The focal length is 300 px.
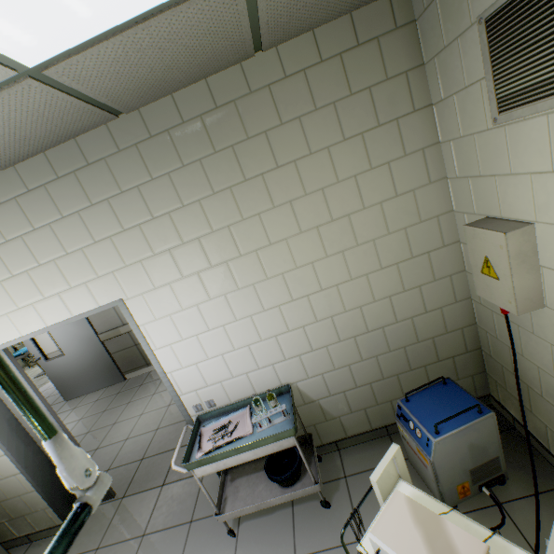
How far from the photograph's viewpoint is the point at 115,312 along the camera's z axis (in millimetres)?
5945

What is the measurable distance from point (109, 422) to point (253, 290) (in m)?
4.33

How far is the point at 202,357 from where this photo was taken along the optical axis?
2.60 metres

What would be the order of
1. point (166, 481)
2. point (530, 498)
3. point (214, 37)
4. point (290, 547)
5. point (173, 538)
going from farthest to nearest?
point (166, 481) > point (173, 538) > point (290, 547) > point (530, 498) > point (214, 37)

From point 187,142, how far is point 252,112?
492 millimetres

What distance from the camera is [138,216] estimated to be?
226cm

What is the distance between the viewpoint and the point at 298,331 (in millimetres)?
2527

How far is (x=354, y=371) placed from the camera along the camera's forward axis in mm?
2637

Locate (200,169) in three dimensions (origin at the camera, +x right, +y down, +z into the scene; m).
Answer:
(-0.55, -0.77, 2.16)

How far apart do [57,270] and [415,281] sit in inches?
112

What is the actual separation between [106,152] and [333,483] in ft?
10.5

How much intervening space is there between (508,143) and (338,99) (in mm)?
1059

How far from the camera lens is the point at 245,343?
2560 millimetres

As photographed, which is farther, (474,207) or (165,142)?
(165,142)

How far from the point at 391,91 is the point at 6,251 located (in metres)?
3.07

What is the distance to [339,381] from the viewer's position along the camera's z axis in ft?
8.75

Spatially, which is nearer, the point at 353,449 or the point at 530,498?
the point at 530,498

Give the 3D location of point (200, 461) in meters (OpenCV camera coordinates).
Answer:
(-0.56, 1.37, 2.19)

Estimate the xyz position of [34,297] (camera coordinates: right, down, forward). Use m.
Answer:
(-1.97, 0.17, 2.44)

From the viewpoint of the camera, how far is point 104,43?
1301 mm

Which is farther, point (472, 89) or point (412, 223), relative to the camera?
point (412, 223)

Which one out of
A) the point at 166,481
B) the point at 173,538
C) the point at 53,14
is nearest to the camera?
the point at 53,14

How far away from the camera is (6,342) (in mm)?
2548
